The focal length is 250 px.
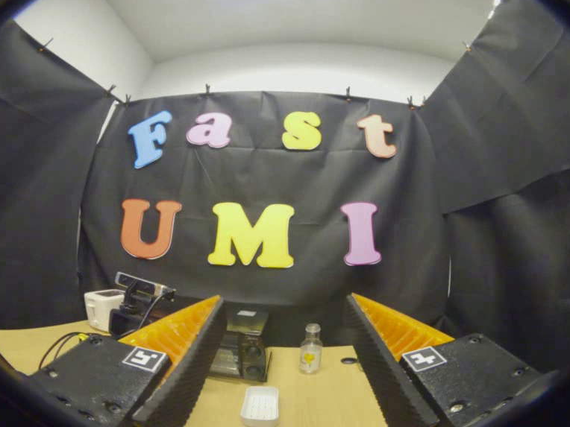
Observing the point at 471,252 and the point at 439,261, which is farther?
the point at 439,261

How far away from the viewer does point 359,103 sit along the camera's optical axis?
46.54 inches

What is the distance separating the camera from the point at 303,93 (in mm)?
1175

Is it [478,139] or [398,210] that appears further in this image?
[398,210]

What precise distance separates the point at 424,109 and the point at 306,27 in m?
1.35

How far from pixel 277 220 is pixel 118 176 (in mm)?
804

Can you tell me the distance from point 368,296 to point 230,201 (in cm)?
76.0

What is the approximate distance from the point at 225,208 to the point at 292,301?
0.53 meters

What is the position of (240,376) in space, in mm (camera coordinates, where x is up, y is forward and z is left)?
(-502, 490, 117)

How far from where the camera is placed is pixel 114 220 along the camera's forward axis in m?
0.89

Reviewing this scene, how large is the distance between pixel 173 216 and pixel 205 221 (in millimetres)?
152

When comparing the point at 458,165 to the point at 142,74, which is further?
the point at 142,74

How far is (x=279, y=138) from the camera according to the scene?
43.43 inches

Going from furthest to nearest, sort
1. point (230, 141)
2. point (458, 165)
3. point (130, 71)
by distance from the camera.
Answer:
point (130, 71) → point (230, 141) → point (458, 165)

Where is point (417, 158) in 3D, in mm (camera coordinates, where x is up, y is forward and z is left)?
(317, 1066, -686)

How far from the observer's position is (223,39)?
1.50m

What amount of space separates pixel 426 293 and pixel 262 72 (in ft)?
5.99

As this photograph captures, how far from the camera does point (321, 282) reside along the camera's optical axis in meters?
0.93

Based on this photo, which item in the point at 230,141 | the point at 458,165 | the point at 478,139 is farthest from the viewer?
the point at 230,141

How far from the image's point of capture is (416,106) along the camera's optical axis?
3.721ft

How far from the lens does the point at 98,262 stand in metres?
0.83

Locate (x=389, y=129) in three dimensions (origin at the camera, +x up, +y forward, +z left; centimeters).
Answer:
(50.1, 110.5, -55.4)

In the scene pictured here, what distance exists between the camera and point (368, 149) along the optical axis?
3.556 ft
